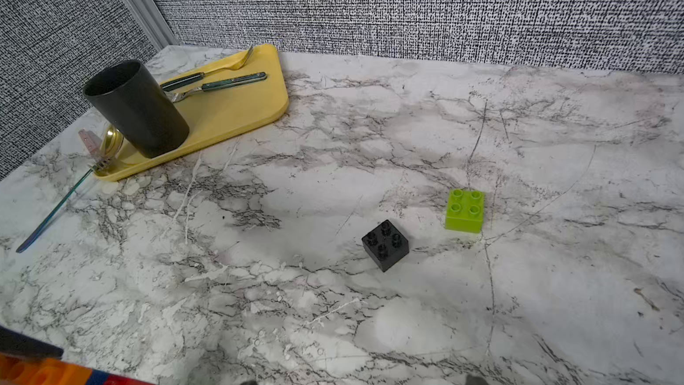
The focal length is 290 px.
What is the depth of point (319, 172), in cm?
36.5
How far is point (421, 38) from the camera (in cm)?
45.5
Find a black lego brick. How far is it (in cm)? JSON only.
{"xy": [385, 242], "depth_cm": 27.5}
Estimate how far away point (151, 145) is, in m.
0.425
